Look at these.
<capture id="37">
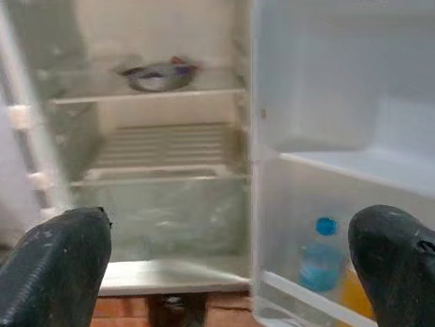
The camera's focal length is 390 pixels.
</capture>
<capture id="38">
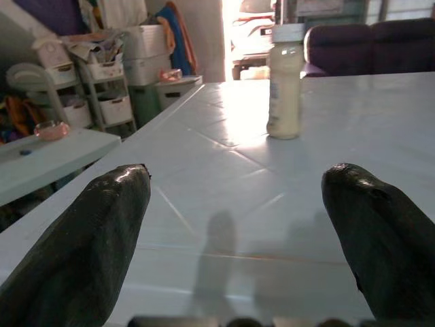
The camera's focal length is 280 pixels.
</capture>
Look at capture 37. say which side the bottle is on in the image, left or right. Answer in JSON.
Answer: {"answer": "right"}
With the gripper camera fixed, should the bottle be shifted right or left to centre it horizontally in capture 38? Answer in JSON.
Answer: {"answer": "left"}
